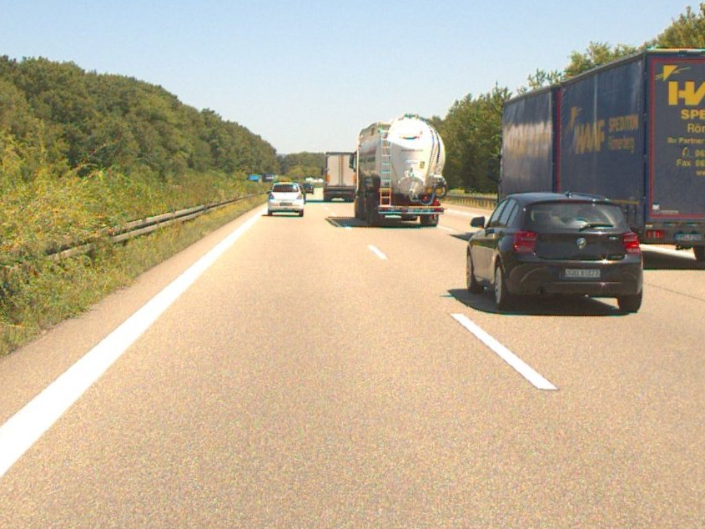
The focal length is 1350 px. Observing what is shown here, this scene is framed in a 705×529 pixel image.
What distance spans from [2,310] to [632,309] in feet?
25.6

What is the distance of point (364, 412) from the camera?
30.1 ft

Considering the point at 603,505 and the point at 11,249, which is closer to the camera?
the point at 603,505

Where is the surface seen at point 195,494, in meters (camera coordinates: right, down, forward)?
(-0.77, 1.08, 6.71)

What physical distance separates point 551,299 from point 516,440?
7268 millimetres

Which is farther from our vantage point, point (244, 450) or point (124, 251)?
point (124, 251)

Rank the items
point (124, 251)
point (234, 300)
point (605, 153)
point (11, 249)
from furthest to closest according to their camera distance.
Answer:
point (605, 153) → point (124, 251) → point (234, 300) → point (11, 249)

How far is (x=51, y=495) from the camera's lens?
670 cm

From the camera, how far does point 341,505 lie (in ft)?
21.4

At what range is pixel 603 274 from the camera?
15113 mm

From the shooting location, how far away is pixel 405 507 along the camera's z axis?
21.6 feet

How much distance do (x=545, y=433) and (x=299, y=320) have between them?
6.98 meters

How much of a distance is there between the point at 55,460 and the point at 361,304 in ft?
33.1

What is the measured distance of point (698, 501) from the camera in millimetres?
6779

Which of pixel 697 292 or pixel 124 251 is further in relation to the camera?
pixel 124 251

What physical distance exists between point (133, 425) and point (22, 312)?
642 centimetres

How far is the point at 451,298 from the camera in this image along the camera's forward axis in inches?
725

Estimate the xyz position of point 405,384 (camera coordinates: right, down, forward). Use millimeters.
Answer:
(403, 877, 10478)

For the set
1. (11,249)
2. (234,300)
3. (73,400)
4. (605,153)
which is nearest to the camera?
(73,400)

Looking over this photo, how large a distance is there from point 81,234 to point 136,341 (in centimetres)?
577

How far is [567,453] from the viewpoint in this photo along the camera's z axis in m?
7.84

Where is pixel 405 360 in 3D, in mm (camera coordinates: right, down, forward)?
(465, 796, 11965)

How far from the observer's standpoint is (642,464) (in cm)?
761
